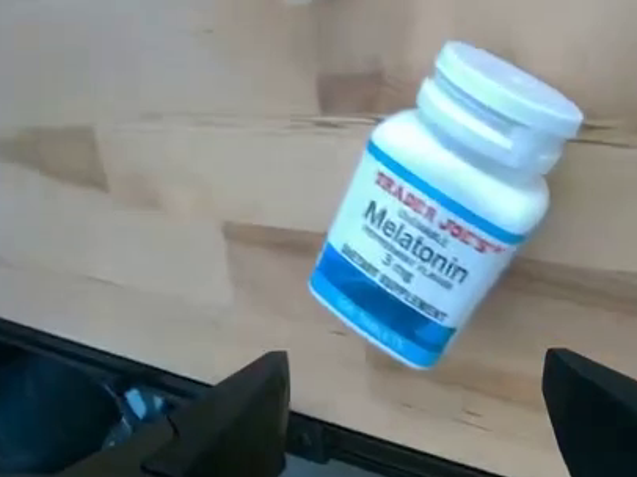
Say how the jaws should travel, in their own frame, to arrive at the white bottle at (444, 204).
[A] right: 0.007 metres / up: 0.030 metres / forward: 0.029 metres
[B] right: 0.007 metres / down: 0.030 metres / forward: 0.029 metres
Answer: A
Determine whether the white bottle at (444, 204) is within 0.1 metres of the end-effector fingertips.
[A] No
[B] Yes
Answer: B
